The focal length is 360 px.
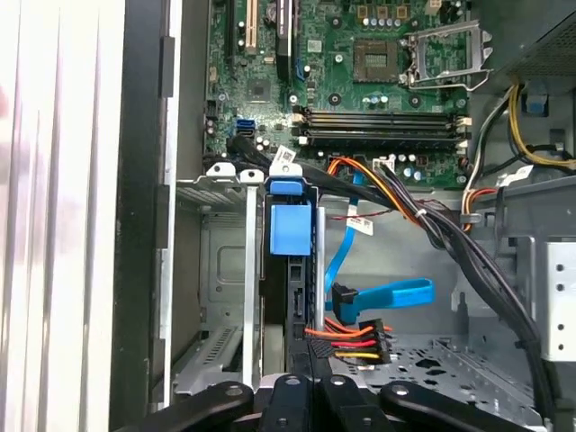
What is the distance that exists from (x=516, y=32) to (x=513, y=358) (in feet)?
0.818

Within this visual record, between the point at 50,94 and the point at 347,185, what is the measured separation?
1.022ft

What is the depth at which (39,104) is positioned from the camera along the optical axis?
354mm

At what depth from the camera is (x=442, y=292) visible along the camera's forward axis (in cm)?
34.2

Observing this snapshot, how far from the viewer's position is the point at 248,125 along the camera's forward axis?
327 mm

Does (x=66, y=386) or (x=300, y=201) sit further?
(x=66, y=386)

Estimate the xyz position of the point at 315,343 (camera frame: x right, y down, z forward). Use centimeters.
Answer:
(1.3, 5.6, 16.1)

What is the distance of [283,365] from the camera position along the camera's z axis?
188 millimetres

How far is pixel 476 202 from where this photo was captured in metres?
0.303

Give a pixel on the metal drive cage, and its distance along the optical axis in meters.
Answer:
(220, 270), 0.341 meters

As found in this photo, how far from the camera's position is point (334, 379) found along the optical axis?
4.58 inches

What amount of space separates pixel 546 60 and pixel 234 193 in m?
0.264

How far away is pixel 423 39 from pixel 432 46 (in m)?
0.012

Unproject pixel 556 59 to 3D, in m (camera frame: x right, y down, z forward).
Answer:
(0.212, -0.126, 0.277)

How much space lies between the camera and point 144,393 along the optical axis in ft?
0.550

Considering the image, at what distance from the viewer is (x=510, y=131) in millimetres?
307

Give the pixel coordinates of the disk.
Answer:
(289, 261)

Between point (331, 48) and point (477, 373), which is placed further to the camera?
point (331, 48)

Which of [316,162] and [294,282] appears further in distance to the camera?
[316,162]
